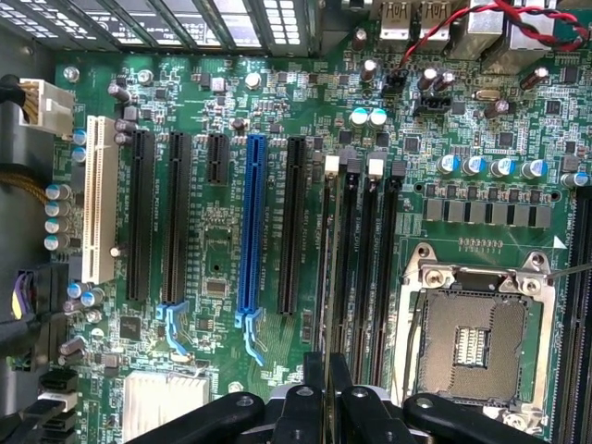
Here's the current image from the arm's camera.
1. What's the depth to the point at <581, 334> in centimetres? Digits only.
18.0
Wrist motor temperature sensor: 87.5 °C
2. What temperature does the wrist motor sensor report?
The wrist motor sensor reports a temperature of 87.5 °C.
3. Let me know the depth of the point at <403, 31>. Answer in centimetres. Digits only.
16.7
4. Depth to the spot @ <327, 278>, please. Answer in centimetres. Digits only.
19.0
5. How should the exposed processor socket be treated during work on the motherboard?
Avoid touching the contacts inside the socket, as they are delicate and easily damaged.
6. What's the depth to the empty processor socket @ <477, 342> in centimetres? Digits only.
18.6
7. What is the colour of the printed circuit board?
Green
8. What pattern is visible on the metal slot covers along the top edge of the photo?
Rows of small perforations
